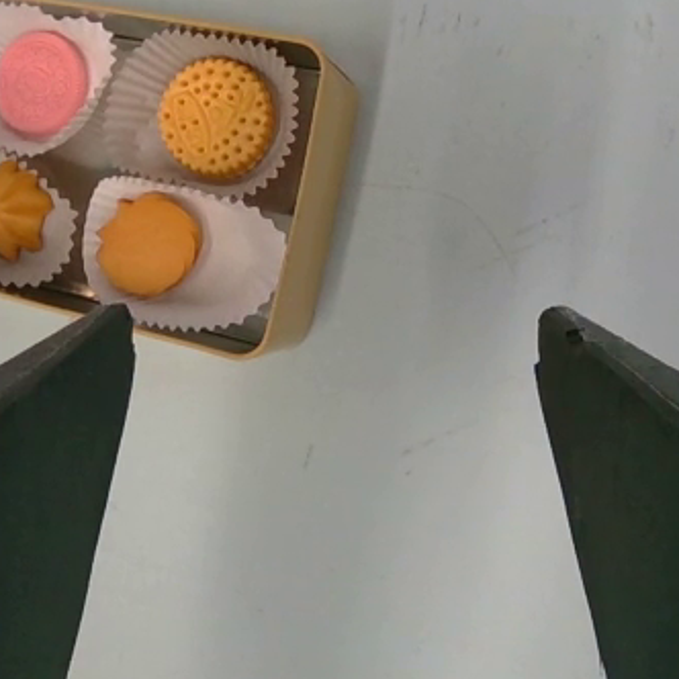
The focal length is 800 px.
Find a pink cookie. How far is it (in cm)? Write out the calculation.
Location: (39, 78)
Endpoints: (3, 119), (75, 47)
Size in pixels = sqrt((75 - 3)**2 + (119 - 47)**2) = 102 px
True size ~ 4.5 cm
Distance from the camera = focal length * true size / size in pixels = 800 * 4.5 / 102 = 35.3 cm
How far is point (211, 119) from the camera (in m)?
0.318
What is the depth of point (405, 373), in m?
0.308
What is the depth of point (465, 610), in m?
0.297
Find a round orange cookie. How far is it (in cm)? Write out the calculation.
Location: (217, 105)
Endpoints: (191, 170), (244, 64)
Size in pixels = sqrt((244 - 191)**2 + (170 - 64)**2) = 119 px
True size ~ 4.7 cm
Distance from the camera = focal length * true size / size in pixels = 800 * 4.7 / 119 = 31.6 cm
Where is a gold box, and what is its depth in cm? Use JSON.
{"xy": [299, 201], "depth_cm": 27.7}
